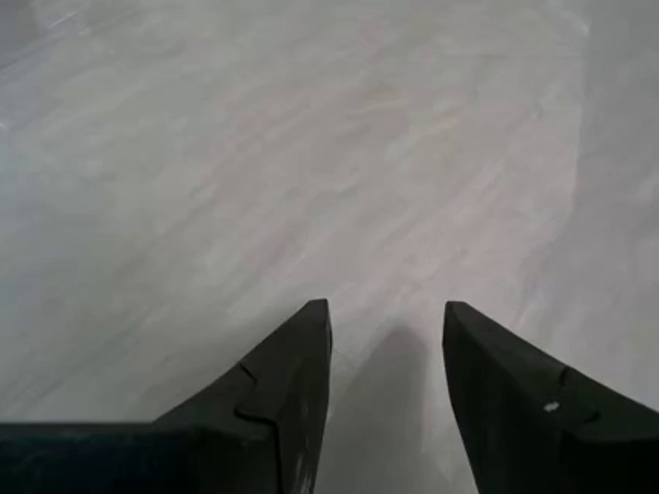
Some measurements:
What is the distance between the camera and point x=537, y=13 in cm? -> 20.6 centimetres
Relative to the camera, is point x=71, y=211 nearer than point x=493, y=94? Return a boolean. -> true
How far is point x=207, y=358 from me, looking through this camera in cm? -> 11.9 centimetres
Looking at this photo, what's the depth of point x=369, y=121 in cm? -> 15.7 centimetres
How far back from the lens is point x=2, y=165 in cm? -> 12.5 centimetres
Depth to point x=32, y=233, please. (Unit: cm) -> 12.2 centimetres
